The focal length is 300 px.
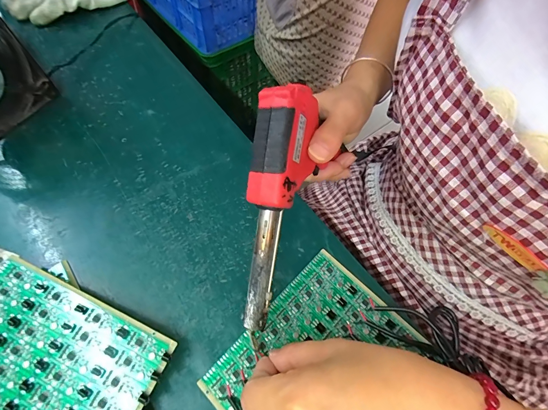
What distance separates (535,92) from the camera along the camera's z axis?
0.17m

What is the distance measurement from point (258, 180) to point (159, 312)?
0.14m

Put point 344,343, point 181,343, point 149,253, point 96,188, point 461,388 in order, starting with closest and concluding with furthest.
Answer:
point 461,388 < point 344,343 < point 181,343 < point 149,253 < point 96,188

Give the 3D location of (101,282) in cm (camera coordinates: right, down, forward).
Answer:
(-14.5, 6.5, 25.3)

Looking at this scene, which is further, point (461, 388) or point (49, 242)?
point (49, 242)

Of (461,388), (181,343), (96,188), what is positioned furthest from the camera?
(96,188)

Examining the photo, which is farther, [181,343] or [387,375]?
[181,343]

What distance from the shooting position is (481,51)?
18.9cm

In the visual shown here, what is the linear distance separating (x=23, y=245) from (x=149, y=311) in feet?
0.42

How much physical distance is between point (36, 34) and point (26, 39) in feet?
0.06

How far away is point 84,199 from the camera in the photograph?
28.4cm

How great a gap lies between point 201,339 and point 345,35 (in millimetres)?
616

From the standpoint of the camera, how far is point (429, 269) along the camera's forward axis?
308 mm

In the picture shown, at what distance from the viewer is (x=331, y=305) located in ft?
0.80

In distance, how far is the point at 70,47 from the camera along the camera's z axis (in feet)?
1.20

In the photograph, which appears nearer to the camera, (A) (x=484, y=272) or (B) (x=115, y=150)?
(A) (x=484, y=272)

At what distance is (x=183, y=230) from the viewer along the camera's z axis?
274 millimetres

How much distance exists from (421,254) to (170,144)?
285mm

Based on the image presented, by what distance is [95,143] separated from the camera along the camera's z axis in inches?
12.30

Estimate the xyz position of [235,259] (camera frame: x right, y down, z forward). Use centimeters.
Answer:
(-3.4, 4.7, 26.3)

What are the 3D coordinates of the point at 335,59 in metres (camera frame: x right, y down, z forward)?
(0.135, -0.320, 0.662)

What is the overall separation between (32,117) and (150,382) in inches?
11.86

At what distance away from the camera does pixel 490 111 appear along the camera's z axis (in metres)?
0.17
